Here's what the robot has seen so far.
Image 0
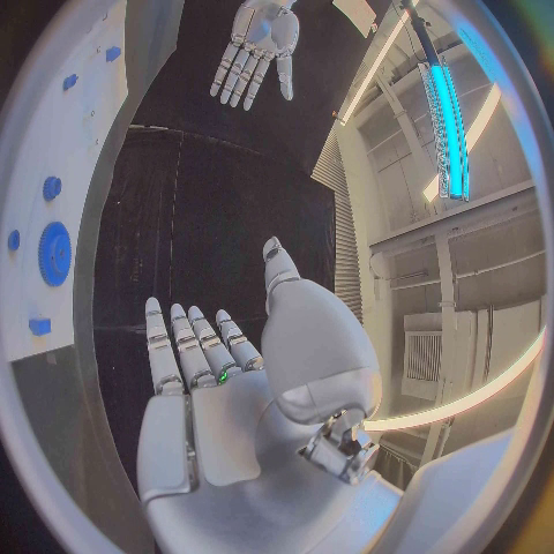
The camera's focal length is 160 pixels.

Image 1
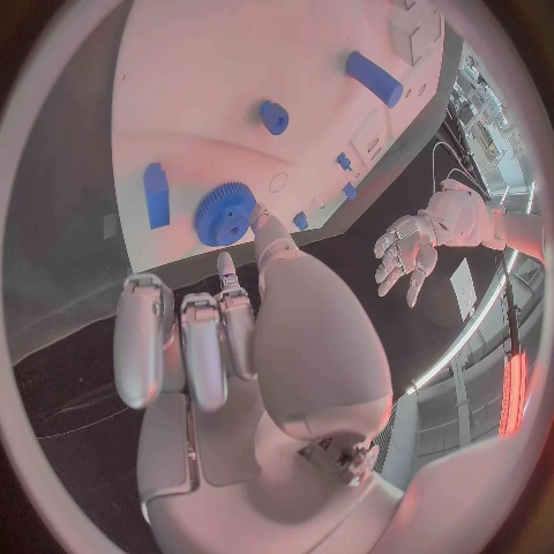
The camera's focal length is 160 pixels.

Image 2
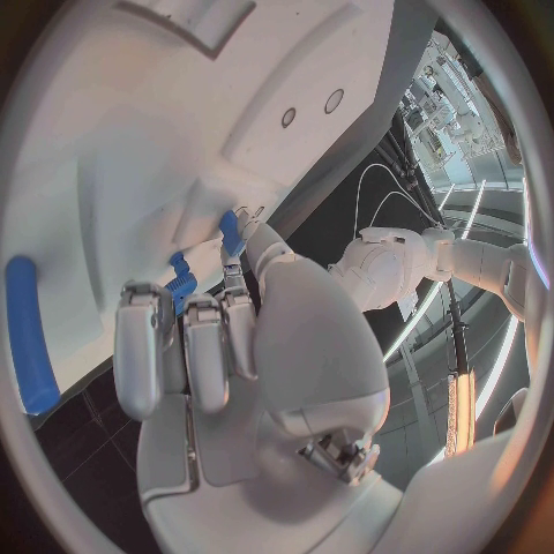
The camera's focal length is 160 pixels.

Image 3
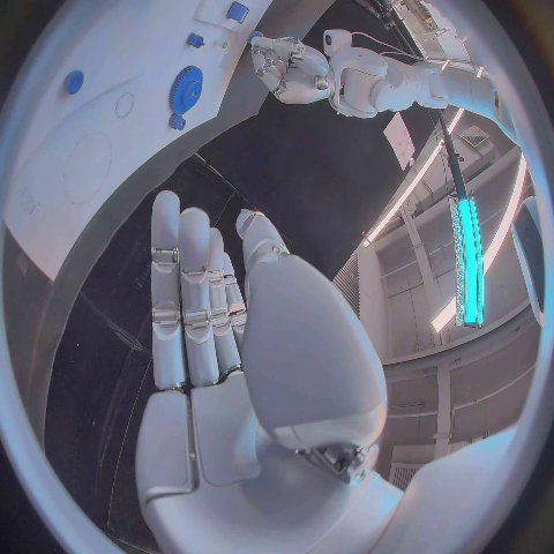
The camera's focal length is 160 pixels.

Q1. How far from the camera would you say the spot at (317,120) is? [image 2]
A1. 0.111 metres

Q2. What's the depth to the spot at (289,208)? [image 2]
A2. 0.301 metres

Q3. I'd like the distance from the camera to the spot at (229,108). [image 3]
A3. 0.309 metres

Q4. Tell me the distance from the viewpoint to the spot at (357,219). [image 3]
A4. 1.010 metres

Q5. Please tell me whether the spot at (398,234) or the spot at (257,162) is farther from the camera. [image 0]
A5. the spot at (398,234)

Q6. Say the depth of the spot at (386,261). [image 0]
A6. 1.797 metres

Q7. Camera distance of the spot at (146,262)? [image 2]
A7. 0.099 metres

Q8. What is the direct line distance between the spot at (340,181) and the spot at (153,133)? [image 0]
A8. 1.677 metres

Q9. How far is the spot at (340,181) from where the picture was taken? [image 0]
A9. 1.486 metres

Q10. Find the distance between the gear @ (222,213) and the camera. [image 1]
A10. 0.119 metres

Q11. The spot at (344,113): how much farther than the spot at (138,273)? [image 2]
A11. 0.029 metres

